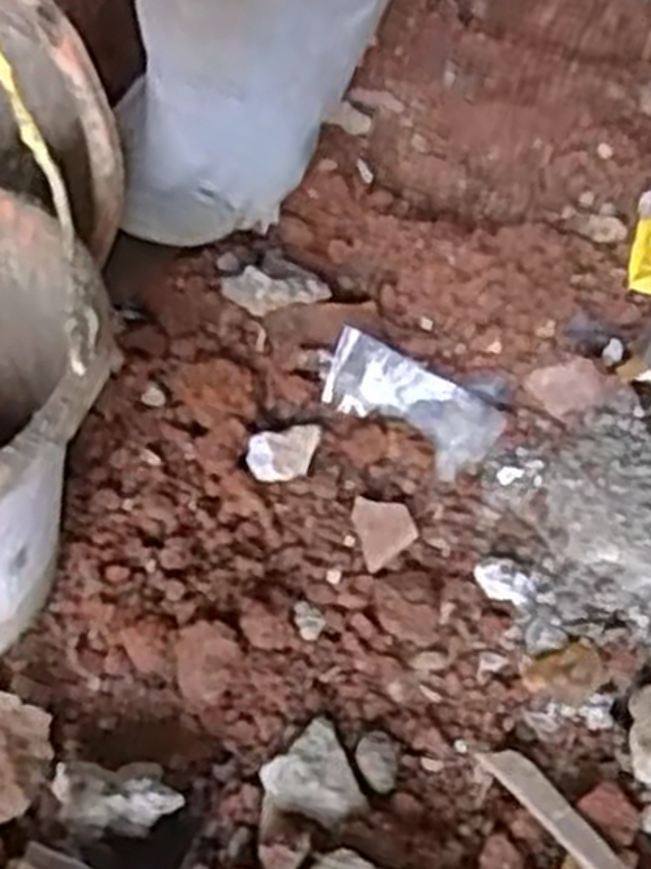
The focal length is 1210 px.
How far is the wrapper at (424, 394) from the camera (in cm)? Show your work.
Edges: (328, 364), (491, 452)
Real size ≈ 13.1 cm
Apparent size = √((491 - 328)² + (452 - 364)²) = 185 px
Depth = focal length × real size / apparent size = 1210 × 13.1 / 185 = 85.7 cm
